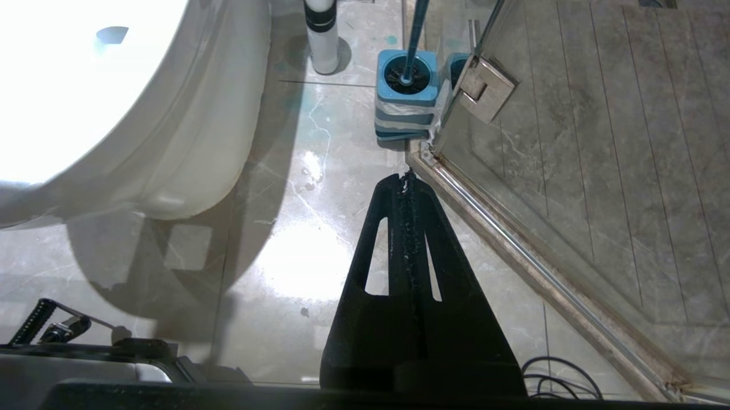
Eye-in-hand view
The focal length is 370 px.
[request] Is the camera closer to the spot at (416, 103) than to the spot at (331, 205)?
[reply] yes
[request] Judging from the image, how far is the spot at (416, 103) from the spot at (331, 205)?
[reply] 24.4 centimeters
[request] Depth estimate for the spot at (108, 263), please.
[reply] 65.5 centimeters
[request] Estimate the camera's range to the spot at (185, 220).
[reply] 67.7 centimeters
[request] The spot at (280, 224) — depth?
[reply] 67.6 centimeters
